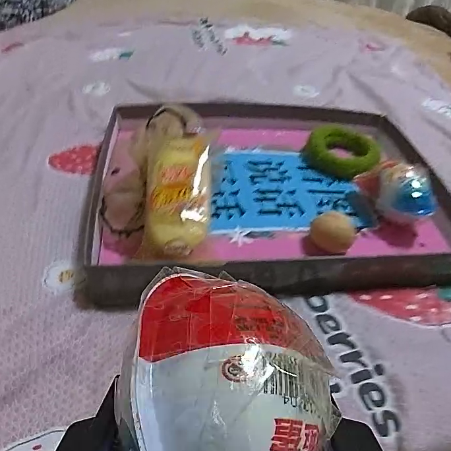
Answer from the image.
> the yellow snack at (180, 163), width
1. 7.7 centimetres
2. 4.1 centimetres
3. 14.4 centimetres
2
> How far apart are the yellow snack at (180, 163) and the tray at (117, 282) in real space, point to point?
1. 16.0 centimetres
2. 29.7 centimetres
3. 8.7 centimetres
3
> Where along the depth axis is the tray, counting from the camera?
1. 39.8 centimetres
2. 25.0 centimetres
2
